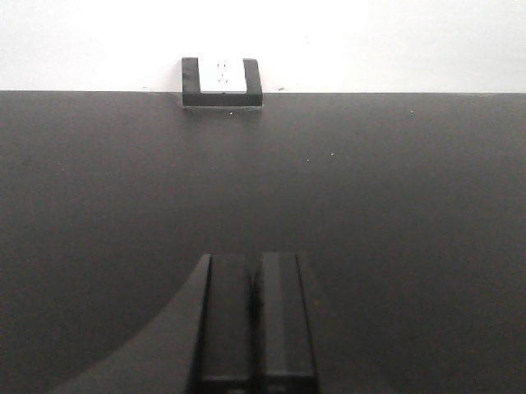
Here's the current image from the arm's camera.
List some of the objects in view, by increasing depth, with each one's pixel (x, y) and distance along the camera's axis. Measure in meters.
- black plastic holder: [192, 96], 0.729 m
- white power socket: [216, 75], 0.749 m

